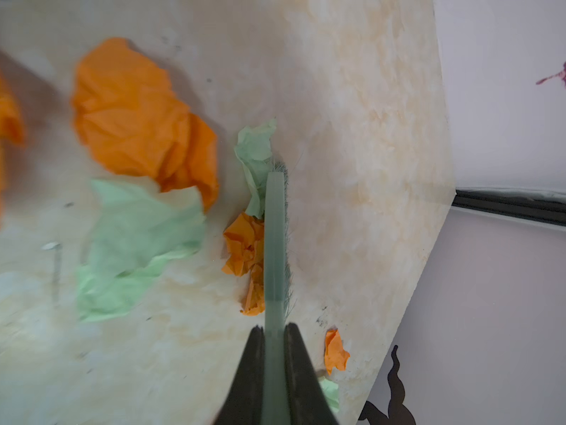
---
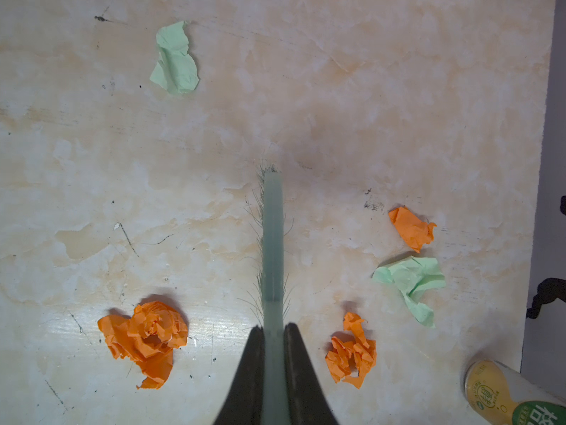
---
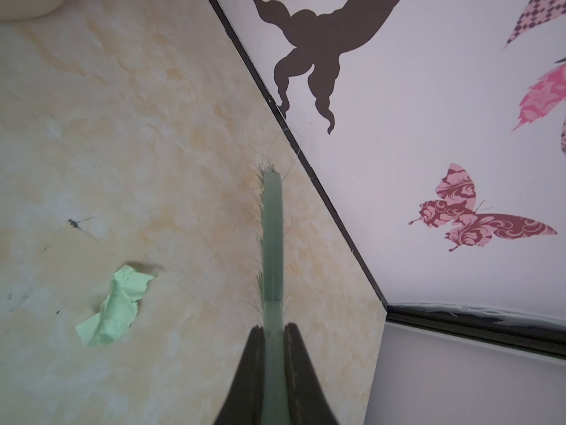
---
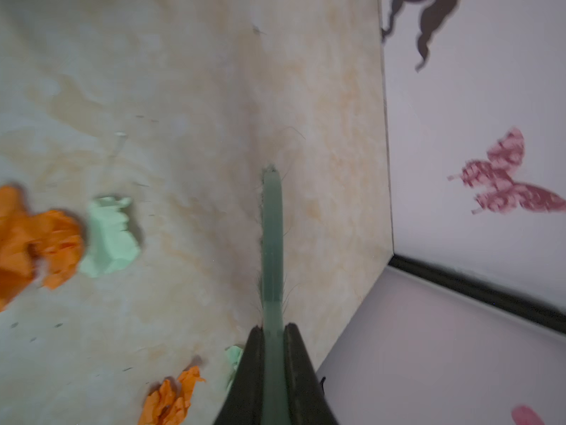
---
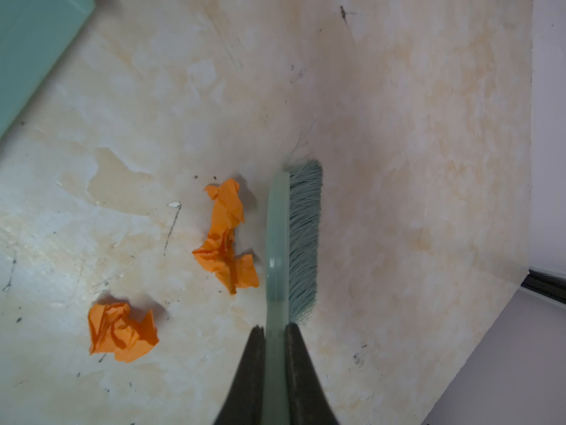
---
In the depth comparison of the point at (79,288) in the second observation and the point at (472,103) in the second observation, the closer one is the point at (79,288) in the second observation.
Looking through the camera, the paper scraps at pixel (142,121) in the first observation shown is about 4.9 inches away.
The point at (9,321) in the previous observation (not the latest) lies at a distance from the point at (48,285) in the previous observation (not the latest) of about 1.3 inches.
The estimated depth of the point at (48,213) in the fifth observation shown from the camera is 4.8 inches.
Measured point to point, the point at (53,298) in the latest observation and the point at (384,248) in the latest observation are 10.9 inches apart.
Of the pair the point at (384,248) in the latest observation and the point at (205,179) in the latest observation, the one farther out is the point at (384,248) in the latest observation.
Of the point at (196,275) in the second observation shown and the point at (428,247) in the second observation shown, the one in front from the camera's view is the point at (196,275) in the second observation shown.
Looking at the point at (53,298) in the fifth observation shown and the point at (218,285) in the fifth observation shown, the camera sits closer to the point at (53,298) in the fifth observation shown.
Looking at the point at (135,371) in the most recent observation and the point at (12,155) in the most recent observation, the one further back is the point at (135,371) in the most recent observation.
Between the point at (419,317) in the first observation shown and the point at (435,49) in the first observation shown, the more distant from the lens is the point at (419,317) in the first observation shown.
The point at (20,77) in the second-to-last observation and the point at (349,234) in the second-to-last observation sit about 18.9 inches from each other.
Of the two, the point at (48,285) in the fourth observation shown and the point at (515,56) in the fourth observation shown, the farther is the point at (515,56) in the fourth observation shown.
